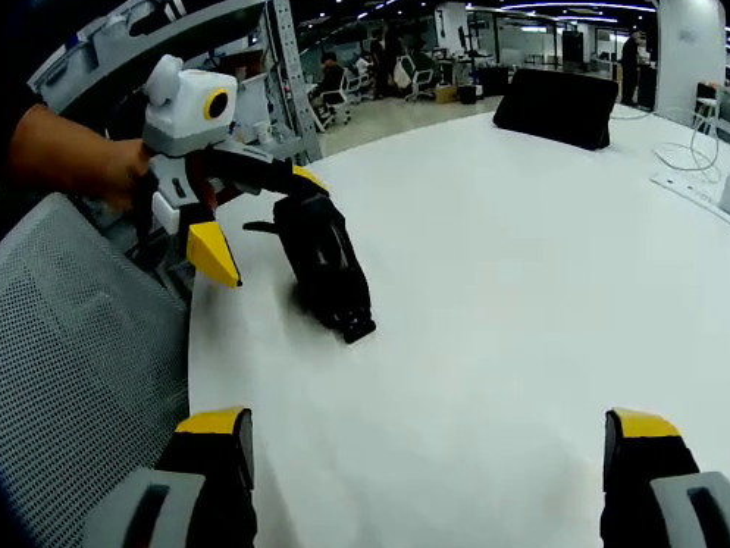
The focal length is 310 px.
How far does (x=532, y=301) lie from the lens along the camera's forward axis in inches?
7.80

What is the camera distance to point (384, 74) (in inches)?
178.10

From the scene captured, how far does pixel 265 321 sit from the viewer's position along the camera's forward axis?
0.837ft

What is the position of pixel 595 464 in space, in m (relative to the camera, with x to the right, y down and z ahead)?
(0.112, 0.101, 0.104)

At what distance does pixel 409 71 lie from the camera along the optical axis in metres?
4.097

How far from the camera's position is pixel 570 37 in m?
3.651

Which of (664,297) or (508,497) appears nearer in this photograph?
(508,497)

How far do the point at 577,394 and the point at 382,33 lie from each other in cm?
636.0

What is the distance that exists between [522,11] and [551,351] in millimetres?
6888

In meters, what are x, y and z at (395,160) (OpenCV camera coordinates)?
(0.045, -0.179, 0.471)

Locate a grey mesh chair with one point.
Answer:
(71, 350)

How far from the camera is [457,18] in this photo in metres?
4.204

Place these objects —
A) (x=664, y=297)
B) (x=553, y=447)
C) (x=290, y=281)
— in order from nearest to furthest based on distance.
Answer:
1. (x=553, y=447)
2. (x=664, y=297)
3. (x=290, y=281)

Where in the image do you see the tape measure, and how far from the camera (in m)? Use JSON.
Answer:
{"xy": [322, 259], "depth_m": 0.207}

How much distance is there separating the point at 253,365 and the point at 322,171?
37.5 centimetres

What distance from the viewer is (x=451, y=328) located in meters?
0.202

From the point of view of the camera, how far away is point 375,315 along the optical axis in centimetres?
22.9

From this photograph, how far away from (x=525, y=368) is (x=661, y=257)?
184mm

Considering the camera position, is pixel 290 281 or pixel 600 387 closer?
pixel 600 387
